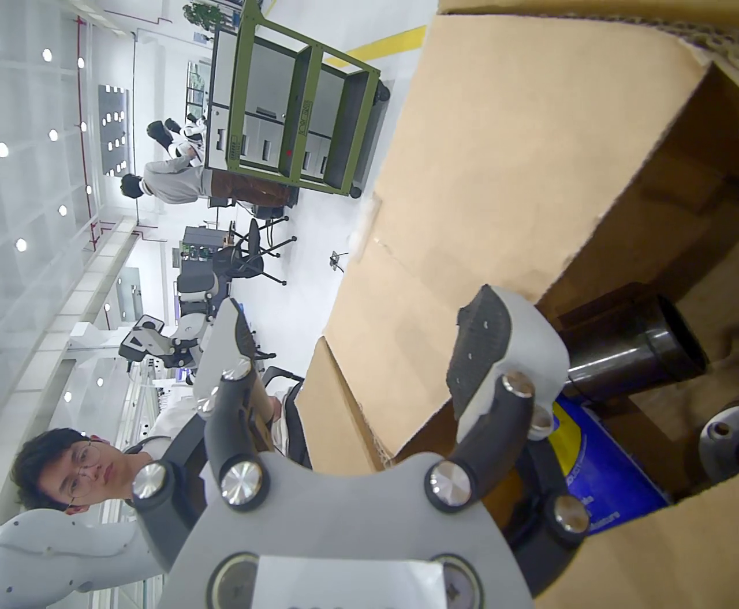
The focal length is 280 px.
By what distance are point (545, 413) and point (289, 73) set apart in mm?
1812

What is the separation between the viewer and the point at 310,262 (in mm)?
2412

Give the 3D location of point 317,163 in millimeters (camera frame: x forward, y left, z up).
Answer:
(1728, 260, 825)

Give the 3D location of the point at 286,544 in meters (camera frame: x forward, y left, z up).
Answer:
(0.050, 0.014, -0.048)

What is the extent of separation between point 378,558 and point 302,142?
154.4cm

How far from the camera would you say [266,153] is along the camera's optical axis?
158.8 cm

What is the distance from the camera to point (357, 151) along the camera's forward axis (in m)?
1.445

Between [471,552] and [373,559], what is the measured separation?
0.74 inches

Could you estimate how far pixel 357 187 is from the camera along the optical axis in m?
1.621

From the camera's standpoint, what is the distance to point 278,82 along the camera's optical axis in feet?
4.586

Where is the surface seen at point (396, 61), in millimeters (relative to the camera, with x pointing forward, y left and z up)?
(1326, -193, 1167)

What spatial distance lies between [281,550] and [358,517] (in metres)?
0.016

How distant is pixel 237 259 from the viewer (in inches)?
104.52

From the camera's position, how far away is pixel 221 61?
1.300m

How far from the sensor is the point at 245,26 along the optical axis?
104.2 cm

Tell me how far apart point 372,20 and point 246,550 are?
7.355 ft

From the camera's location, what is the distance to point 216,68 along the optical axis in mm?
1319
